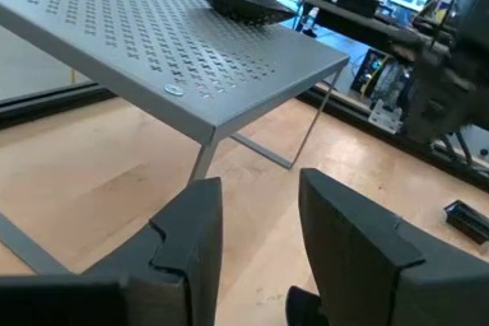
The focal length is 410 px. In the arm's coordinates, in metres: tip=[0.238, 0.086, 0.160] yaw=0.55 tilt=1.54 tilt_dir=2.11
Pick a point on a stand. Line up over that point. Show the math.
Stand: pixel (152, 50)
Where the gripper would land: below the picture
Gap right in the picture: about -0.047 m
Gap up in the picture: about 0.140 m
Picture right, in the arm's axes = (cos(yaw), sin(yaw)) = (cos(0.55), sin(0.55)) = (0.853, 0.523)
Picture up, in the arm's axes = (-sin(yaw), cos(yaw)) = (-0.523, 0.853)
Move = gap right * picture right + gap up * picture up = -0.047 * (0.853, 0.523) + 0.140 * (-0.523, 0.853) = (-0.113, 0.095) m
Goal = tip + move = (0.238, 0.086) + (-0.113, 0.095) = (0.125, 0.181) m
Distance to move = sqrt((-0.113)^2 + 0.095^2) = 0.148 m
Already lined up (within 0.02 m)? 0.148 >= 0.02, so no
